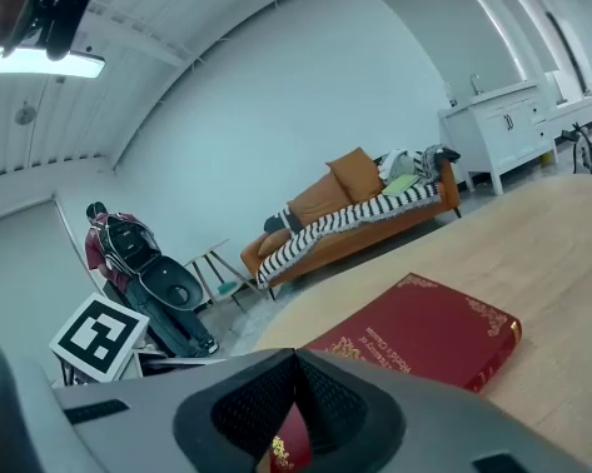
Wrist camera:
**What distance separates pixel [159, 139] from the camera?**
196.7cm.

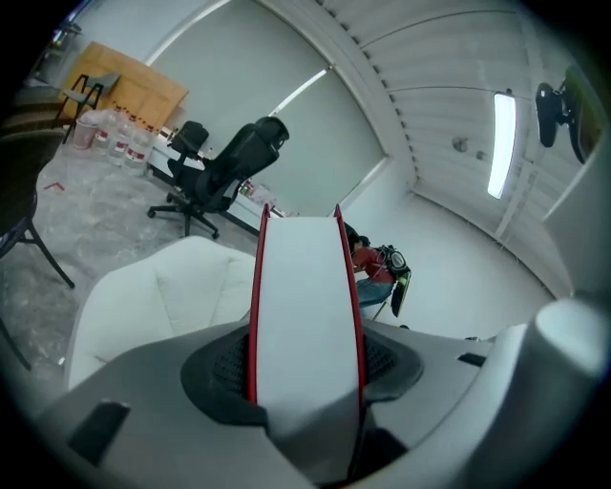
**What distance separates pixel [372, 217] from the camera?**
263.9cm.

